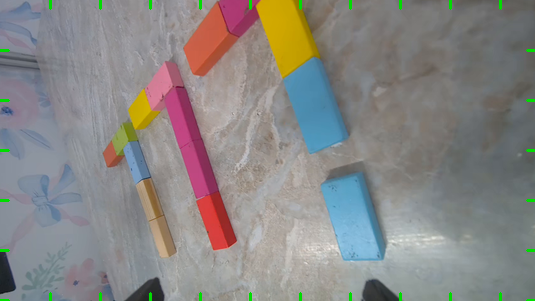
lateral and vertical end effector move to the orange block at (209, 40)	55 mm to the left and 101 mm up
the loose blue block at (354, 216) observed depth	152 mm
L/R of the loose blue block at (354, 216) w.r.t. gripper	right
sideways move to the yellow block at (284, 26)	11 mm to the right
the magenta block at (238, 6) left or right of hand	left
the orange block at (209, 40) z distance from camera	199 mm
